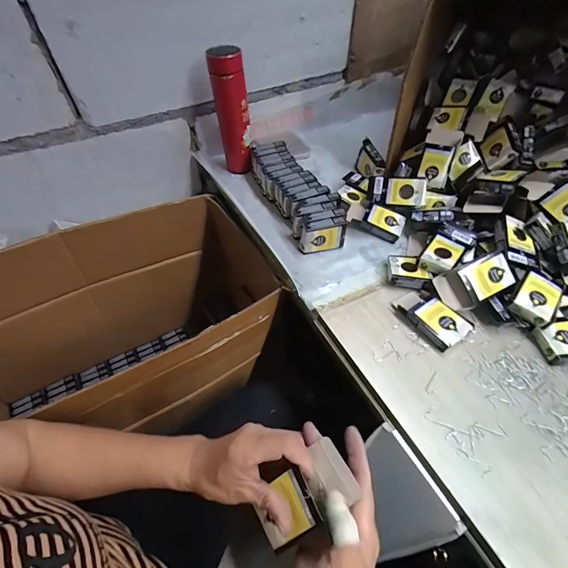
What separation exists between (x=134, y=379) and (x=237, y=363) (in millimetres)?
195

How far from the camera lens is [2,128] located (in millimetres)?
567

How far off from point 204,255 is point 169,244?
9.5 cm

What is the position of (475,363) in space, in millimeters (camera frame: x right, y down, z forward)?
(251, 104, 434)

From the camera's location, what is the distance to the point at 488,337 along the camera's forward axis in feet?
1.52

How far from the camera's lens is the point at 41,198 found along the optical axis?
660 millimetres

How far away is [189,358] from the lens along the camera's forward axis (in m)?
0.50

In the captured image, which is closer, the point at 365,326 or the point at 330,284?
the point at 365,326

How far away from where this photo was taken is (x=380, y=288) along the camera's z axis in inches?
20.65

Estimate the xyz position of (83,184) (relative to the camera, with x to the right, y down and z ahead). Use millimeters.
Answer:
(-413, -206, 684)

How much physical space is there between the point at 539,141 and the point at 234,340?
2.095ft

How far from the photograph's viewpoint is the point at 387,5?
80.5 centimetres

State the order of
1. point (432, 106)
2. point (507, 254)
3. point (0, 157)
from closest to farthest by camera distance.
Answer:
point (507, 254) → point (0, 157) → point (432, 106)

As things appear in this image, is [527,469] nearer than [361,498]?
No

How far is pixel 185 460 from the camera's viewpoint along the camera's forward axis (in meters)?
0.32

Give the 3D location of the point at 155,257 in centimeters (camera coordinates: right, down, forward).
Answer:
(-30.3, -6.3, 78.1)

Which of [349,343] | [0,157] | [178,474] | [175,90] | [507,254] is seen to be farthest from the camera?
[175,90]

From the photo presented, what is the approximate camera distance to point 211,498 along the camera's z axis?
31.3 cm

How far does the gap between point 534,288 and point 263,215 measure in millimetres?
449

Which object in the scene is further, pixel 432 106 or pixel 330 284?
pixel 432 106

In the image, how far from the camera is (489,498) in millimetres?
335

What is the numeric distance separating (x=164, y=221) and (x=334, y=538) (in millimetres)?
656

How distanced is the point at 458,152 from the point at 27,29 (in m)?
0.72
